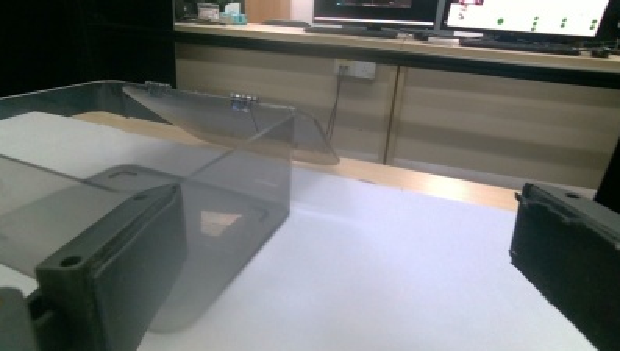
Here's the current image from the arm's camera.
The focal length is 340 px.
Prompt: Let me check the distance from point x=480, y=19 to point x=144, y=35.
A. 1.4 m B. 0.7 m
Response: A

Prompt: What distance is point x=480, y=19 from the camera at?
A. 0.9 m B. 0.6 m C. 2.3 m D. 1.4 m
Response: D

Prompt: Point x=389, y=300 closer than 0.5 m to the lens?
A. Yes B. No
Response: A

Prompt: How far away from the viewer does point x=433, y=317 sit?
A. 0.2 m B. 0.5 m
Response: A

Prompt: Determine whether point x=44, y=38 or point x=164, y=197 is closer to the camera.
A. point x=44, y=38 B. point x=164, y=197
Response: B

Prompt: Please tell me the depth of point x=136, y=75 as seen from the camera.
A. 2.9 m B. 1.4 m C. 0.6 m
Response: B

